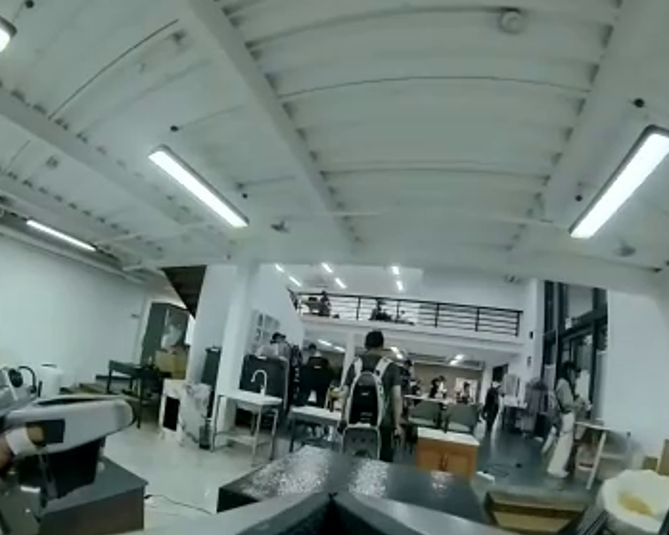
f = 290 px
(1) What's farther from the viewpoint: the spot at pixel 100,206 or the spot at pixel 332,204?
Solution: the spot at pixel 100,206
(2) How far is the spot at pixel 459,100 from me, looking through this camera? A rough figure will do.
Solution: 166 cm
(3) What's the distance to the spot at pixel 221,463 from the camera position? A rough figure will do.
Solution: 257 cm
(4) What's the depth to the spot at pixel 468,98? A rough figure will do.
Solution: 163 cm
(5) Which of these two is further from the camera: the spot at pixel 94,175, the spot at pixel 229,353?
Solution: the spot at pixel 229,353
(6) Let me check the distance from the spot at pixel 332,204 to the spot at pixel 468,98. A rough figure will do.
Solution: 149 cm
